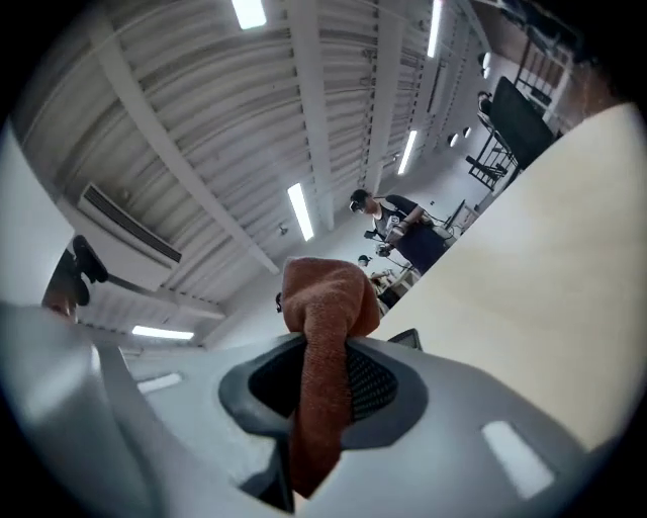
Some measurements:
At what distance from the camera does the spot at pixel (408, 237) appear in feet? Answer: around 3.8 feet
Give me the range from the camera to the spot at pixel (258, 200). (in feet) Answer: around 7.5 feet
Estimate how far from the lens the spot at pixel (445, 198) is. (in feet) Answer: around 13.0 feet
how far away is the spot at pixel (422, 198) from the camera in this shot
(in feet) Answer: around 13.7 feet
